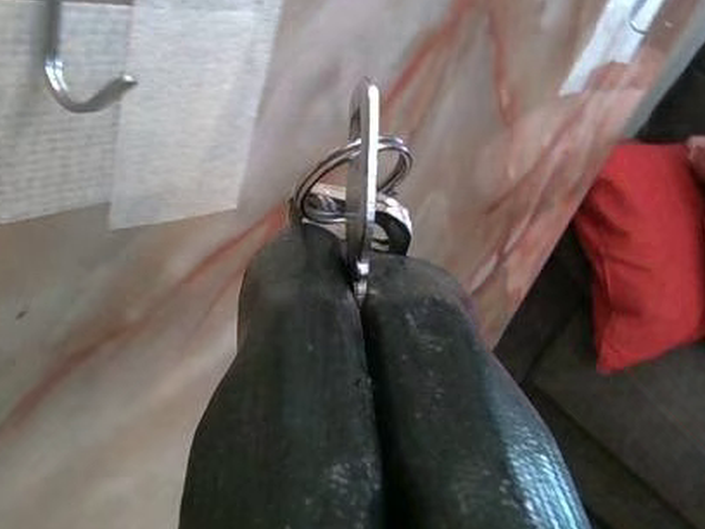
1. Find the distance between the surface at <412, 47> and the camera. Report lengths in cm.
Approximately 16.2 centimeters.
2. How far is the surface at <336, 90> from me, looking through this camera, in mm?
Approximately 145 millimeters.
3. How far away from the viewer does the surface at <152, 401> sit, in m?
Approximately 0.161 meters.
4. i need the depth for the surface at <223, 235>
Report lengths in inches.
Approximately 5.6 inches.
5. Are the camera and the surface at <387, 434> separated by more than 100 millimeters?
No.
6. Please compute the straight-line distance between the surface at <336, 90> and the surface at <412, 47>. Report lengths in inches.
Approximately 1.1 inches.
